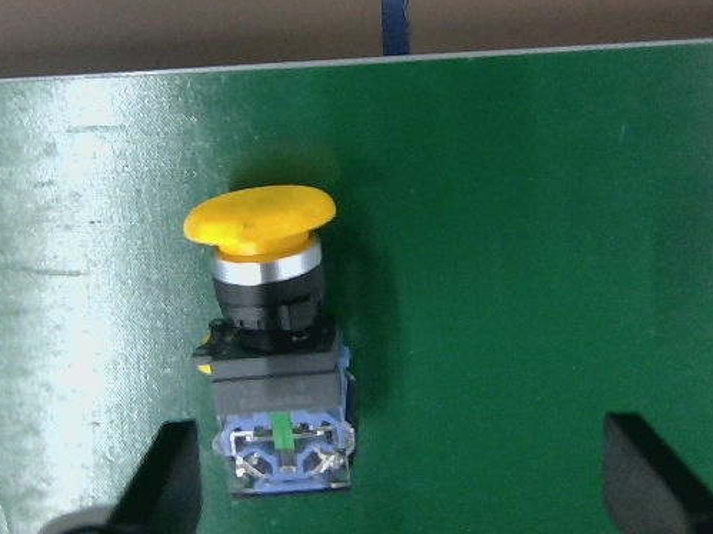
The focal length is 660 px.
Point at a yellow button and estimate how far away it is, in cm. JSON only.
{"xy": [260, 223], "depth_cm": 17.0}
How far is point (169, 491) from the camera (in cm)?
12.1
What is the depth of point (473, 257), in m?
0.194
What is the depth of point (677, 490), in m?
0.112
